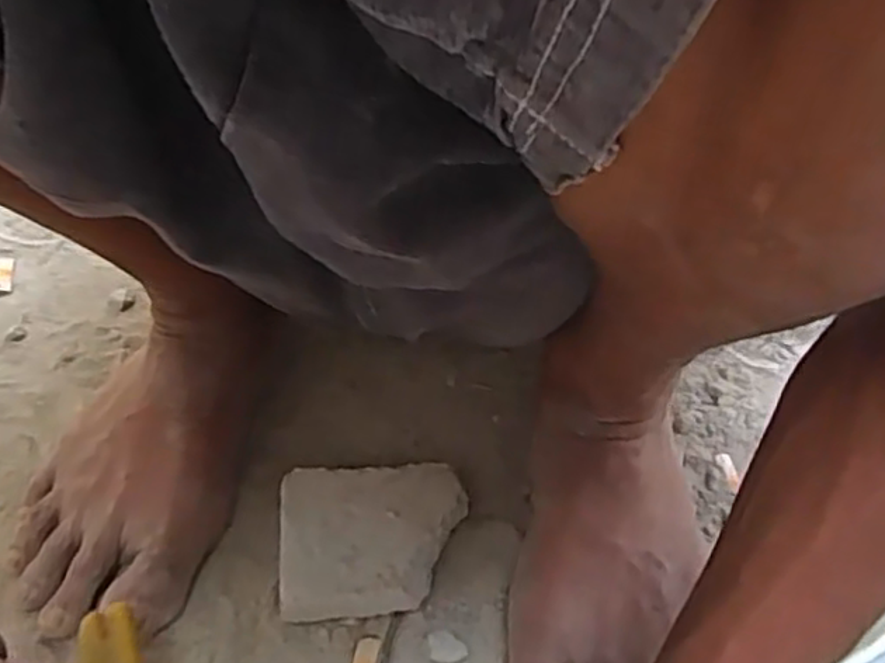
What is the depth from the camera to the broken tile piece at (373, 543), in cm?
41.9
